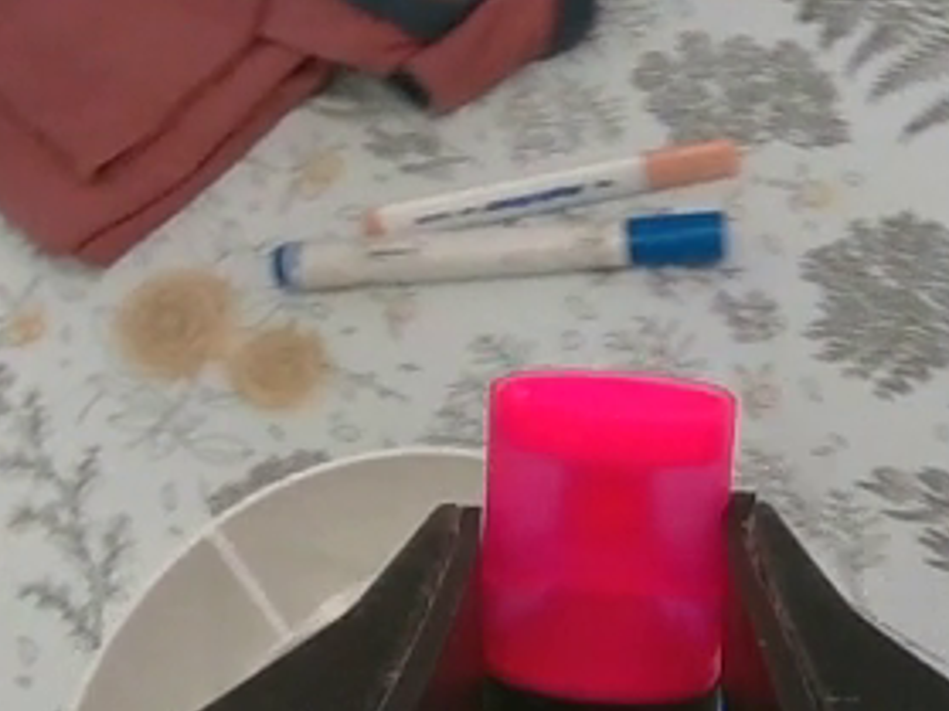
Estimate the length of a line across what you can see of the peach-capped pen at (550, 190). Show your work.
Real size ≈ 12.2 cm
Edges: (364, 227), (738, 154)
Size in pixels = √((738 − 364)² + (227 − 154)²) = 381 px
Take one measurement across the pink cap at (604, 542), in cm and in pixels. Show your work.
Real size ≈ 3.2 cm
Edges: (594, 698), (616, 376)
Size in pixels = √((616 − 594)² + (698 − 376)²) = 323 px
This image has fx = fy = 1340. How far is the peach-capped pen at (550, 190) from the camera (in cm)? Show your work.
Depth = focal length × real size ÷ size in pixels = 1340 × 12.2 ÷ 381 = 42.9 cm
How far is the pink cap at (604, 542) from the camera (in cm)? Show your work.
Depth = focal length × real size ÷ size in pixels = 1340 × 3.2 ÷ 323 = 13.3 cm
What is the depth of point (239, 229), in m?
0.445
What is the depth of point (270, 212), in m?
0.446
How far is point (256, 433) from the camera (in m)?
0.412
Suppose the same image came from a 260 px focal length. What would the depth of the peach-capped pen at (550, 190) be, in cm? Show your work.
Depth = focal length × real size ÷ size in pixels = 260 × 12.2 ÷ 381 = 8.3 cm
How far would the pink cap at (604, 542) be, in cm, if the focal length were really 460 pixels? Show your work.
Depth = focal length × real size ÷ size in pixels = 460 × 3.2 ÷ 323 = 4.6 cm
